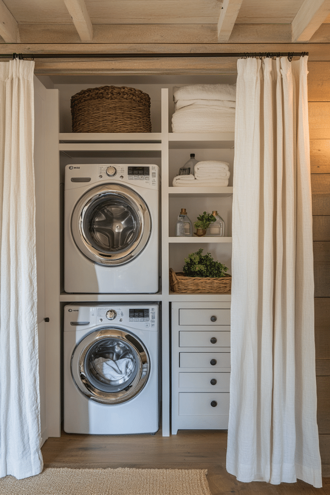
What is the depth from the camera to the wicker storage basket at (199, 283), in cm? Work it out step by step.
Edges: (169, 279), (231, 287)
Real size across the view ≈ 39.2 cm
Apparent size = sqrt((231 - 169)^2 + (287 - 279)^2) = 63 px
Focal length ≈ 340 px
Distance = focal length * real size / apparent size = 340 * 39.2 / 63 = 211.6 cm
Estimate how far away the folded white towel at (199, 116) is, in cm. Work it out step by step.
Edges: (171, 118), (235, 118)
Real size across the view ≈ 38.9 cm
Apparent size = 235 - 171 = 64 px
Distance = focal length * real size / apparent size = 340 * 38.9 / 64 = 206.7 cm
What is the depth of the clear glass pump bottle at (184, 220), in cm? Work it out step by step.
Edges: (184, 208), (184, 236)
Real size across the view ≈ 18.9 cm
Apparent size = 236 - 208 = 28 px
Distance = focal length * real size / apparent size = 340 * 18.9 / 28 = 229.5 cm
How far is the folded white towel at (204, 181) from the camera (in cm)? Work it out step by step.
Edges: (172, 181), (228, 181)
Real size across the view ≈ 35.1 cm
Apparent size = 228 - 172 = 56 px
Distance = focal length * real size / apparent size = 340 * 35.1 / 56 = 213.1 cm
